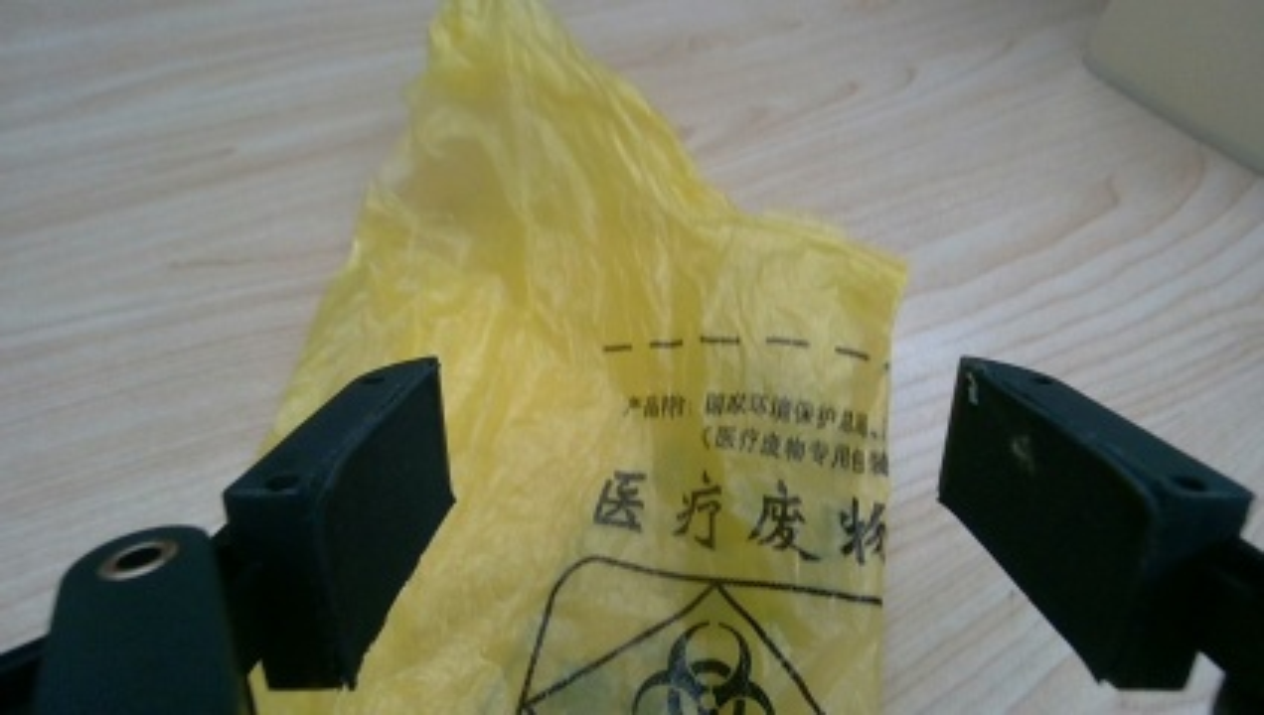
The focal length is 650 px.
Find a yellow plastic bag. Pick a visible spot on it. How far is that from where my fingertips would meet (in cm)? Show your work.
Where the fingertips would meet: at (688, 402), depth ≈ 11.4 cm
Yellow plastic bag: at (651, 326), depth ≈ 16.9 cm
Ahead = object depth - fingertip depth = 16.9 - 11.4 = 5.5 cm
Right of the fingertips ≈ -0.5 cm
Down from the fingertips ≈ -1.6 cm
Distance = √(ahead² + right² + down²) = √(5.5² + (-0.5)² + (-1.6)²) = 5.7 cm
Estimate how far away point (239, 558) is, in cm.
6.6
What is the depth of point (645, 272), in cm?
17.4
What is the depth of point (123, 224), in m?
0.215
